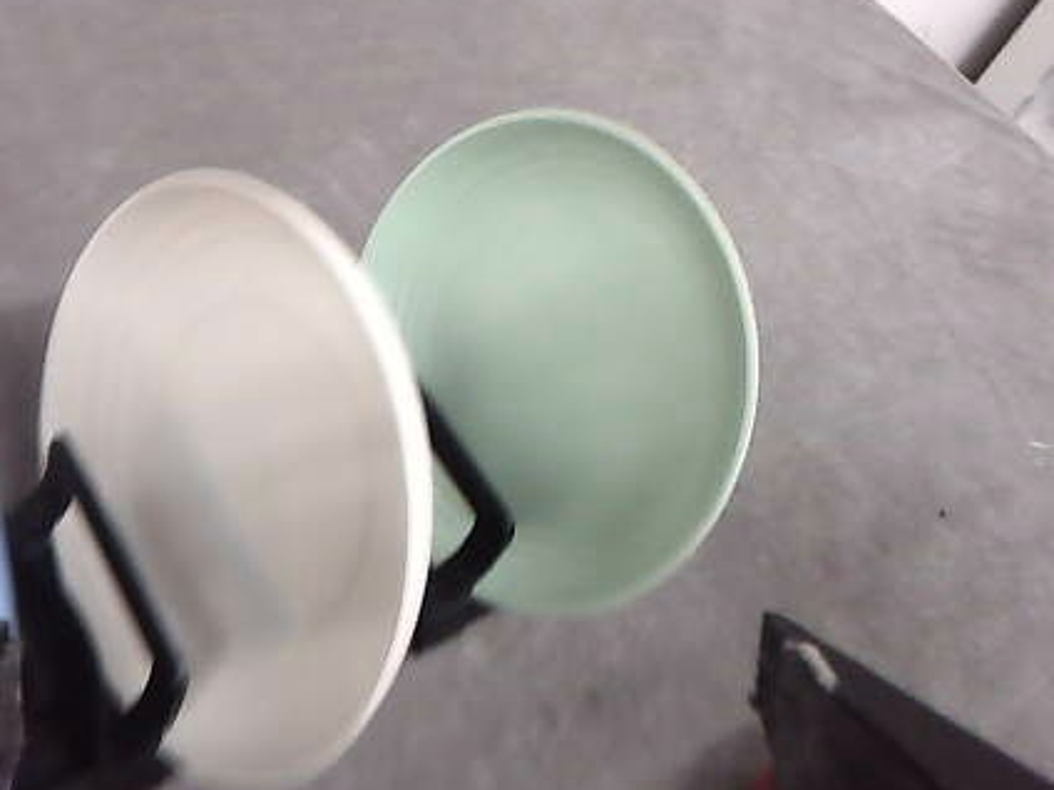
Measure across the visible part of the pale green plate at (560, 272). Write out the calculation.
True span ≈ 19.5 cm
Edge pixels: (505, 118), (658, 580)
Apparent span = √((658 - 505)² + (580 - 118)²) = 487 px
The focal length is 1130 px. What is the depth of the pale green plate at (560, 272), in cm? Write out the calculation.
Depth = focal length · true span / apparent span = 1130 · 19.5 / 487 = 45.2 cm
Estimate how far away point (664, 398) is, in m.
0.443
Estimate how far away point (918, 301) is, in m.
0.729
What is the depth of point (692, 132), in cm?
78.2
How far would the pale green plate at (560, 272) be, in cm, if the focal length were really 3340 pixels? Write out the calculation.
Depth = focal length · true span / apparent span = 3340 · 19.5 / 487 = 133.7 cm
